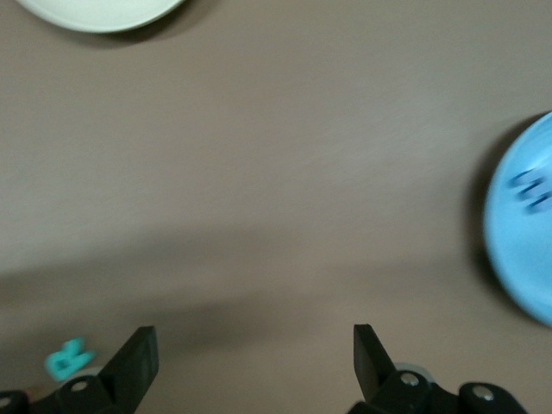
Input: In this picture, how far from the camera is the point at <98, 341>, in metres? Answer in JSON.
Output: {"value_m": 0.305}
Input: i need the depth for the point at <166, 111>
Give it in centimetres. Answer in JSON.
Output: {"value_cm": 29.6}
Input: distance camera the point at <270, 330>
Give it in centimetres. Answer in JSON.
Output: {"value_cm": 30.1}
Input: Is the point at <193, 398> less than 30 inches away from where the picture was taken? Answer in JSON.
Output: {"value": true}
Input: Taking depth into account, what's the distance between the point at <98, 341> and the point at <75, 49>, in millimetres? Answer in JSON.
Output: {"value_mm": 265}
